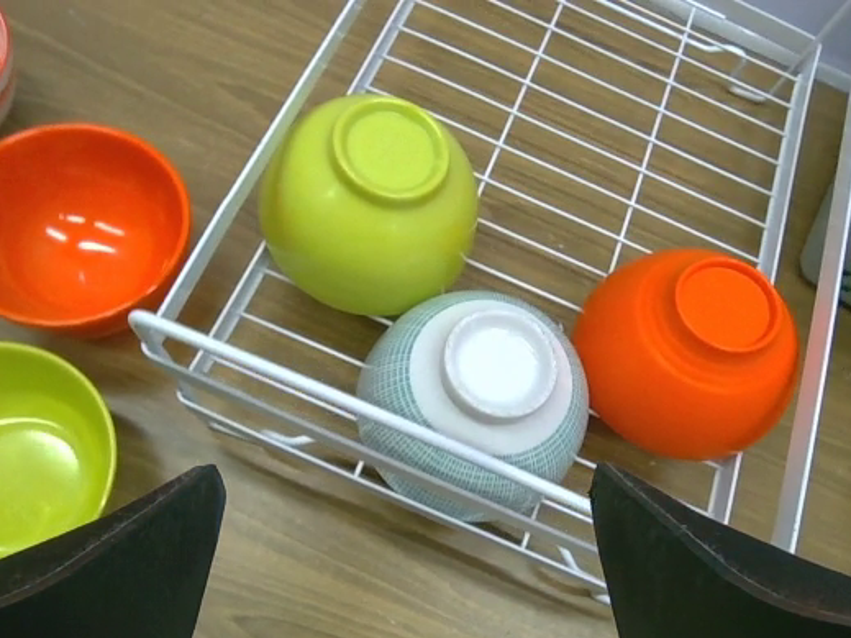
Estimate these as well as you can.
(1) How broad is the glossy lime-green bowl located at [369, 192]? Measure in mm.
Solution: 102
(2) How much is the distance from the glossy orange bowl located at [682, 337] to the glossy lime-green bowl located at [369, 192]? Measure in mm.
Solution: 149
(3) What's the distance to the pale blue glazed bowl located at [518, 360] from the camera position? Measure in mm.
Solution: 265
